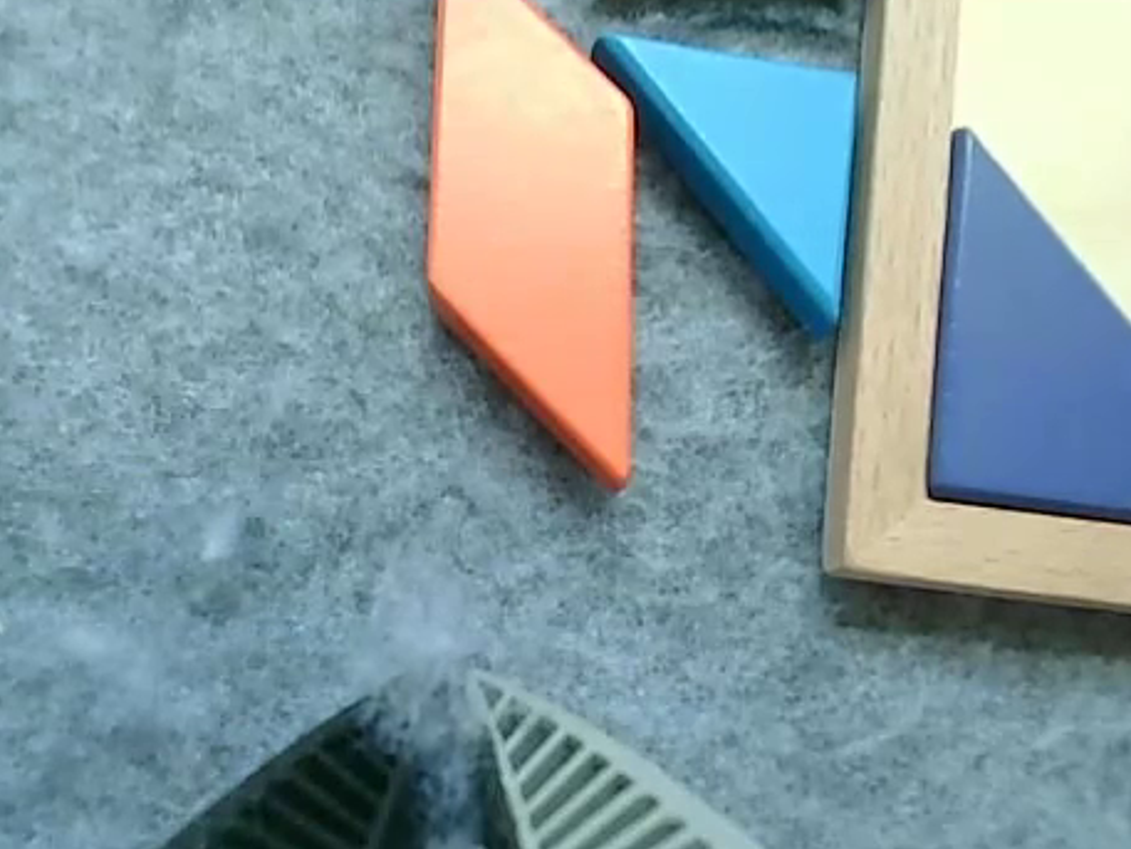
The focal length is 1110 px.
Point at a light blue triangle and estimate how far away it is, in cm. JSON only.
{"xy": [756, 132], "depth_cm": 13.9}
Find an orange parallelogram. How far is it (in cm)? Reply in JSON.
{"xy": [530, 206], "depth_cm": 13.6}
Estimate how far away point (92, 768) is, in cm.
13.3
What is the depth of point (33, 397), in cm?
14.0
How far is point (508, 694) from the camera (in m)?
0.124
